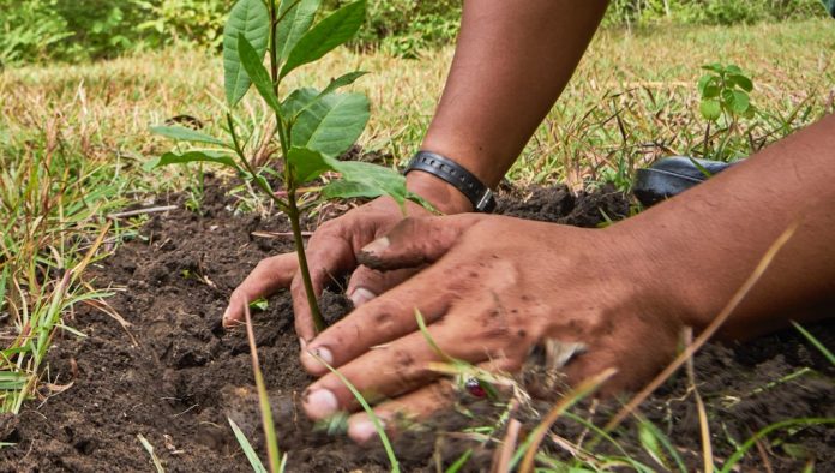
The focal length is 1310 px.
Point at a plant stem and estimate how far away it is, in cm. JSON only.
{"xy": [304, 261], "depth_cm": 62.3}
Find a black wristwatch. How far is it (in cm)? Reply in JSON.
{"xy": [455, 178], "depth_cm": 75.6}
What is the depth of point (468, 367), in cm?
56.5
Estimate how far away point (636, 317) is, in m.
0.582
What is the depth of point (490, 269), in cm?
59.3
